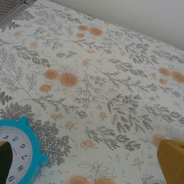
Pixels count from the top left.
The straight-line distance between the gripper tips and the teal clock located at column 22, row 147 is 16 cm.
